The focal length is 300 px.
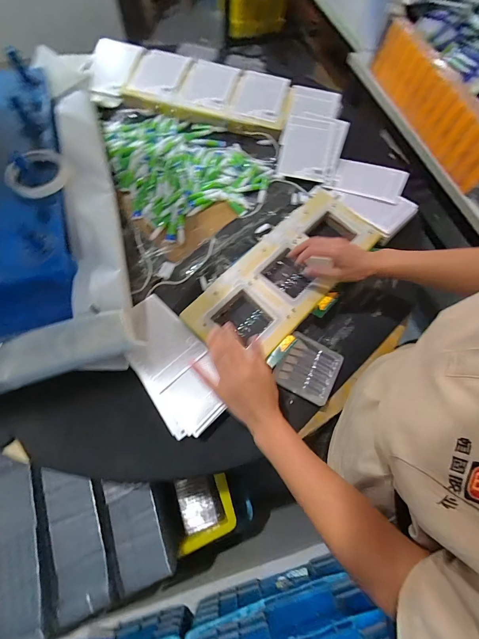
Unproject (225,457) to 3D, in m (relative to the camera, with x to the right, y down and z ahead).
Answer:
(-0.023, 0.230, 0.501)

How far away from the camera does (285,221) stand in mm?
639

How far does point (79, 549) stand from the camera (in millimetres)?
540

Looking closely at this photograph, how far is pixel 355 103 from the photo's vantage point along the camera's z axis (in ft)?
3.126

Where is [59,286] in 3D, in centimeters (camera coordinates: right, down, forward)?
(-27.6, -5.0, 46.2)

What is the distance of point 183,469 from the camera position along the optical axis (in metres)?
0.493

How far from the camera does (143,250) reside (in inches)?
25.10

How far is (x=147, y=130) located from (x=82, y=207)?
0.333 m

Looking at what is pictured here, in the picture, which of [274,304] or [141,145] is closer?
[274,304]

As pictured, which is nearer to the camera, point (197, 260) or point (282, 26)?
point (197, 260)

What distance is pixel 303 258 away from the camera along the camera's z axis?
20.68 inches

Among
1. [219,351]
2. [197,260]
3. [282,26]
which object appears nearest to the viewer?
[219,351]

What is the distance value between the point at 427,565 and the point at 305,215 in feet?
1.860

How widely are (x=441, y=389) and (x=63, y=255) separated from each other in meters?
0.520

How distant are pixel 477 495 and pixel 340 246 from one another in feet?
1.288

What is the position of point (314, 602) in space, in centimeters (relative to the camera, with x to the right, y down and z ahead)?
(11.8, 44.3, 47.0)

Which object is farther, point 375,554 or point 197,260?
point 197,260

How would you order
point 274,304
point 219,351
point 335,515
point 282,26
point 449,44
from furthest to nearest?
point 282,26
point 449,44
point 274,304
point 219,351
point 335,515

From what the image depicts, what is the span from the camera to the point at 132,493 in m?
0.567

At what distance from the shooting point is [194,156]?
0.709 meters

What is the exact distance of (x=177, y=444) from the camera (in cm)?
50.1

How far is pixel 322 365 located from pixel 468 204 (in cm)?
59.6

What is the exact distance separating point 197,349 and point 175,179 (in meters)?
0.393
